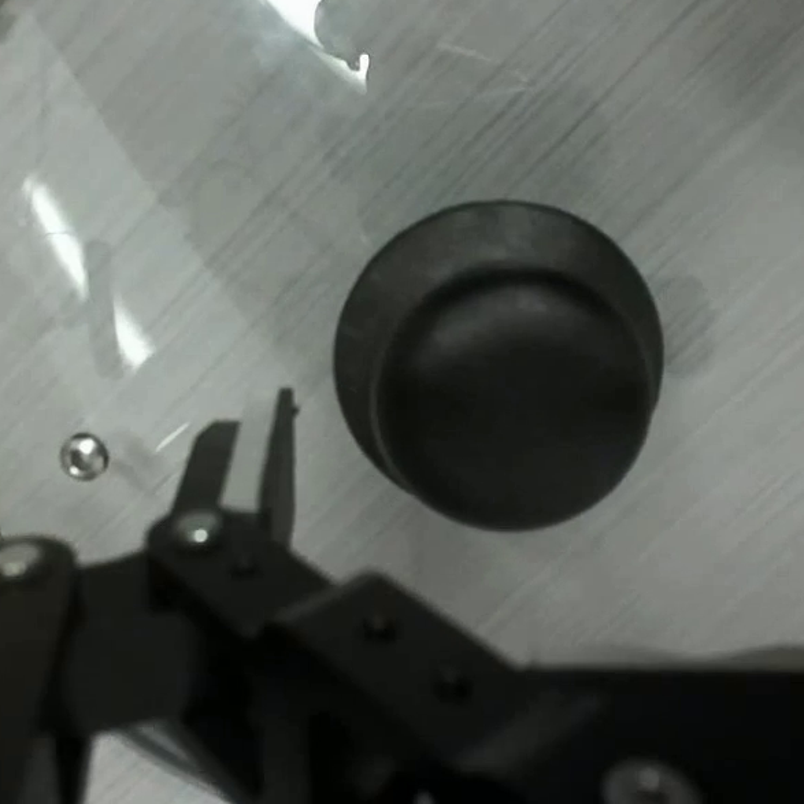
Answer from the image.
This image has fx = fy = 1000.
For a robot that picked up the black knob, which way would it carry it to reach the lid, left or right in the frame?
left
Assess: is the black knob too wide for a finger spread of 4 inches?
No
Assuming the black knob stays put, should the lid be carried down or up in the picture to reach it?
down
